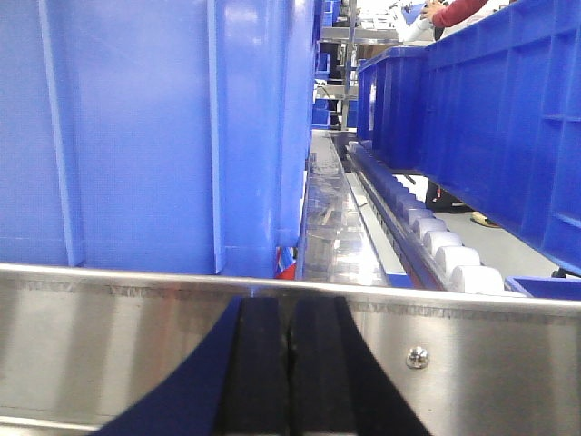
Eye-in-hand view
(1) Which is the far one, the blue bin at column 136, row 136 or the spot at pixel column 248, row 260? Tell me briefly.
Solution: The spot at pixel column 248, row 260, I'd say.
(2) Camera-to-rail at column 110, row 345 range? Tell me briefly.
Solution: Somewhere near 16.1 centimetres.
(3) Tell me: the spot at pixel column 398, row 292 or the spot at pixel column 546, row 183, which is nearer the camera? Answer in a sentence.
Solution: The spot at pixel column 398, row 292 is the nearer one.
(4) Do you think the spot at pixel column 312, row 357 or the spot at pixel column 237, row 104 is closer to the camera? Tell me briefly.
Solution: Closer: the spot at pixel column 312, row 357
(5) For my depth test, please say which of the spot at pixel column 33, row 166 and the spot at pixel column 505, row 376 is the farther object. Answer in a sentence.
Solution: The spot at pixel column 33, row 166 is the more distant one.
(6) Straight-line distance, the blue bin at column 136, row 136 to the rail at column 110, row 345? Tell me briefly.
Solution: Around 8.7 centimetres.
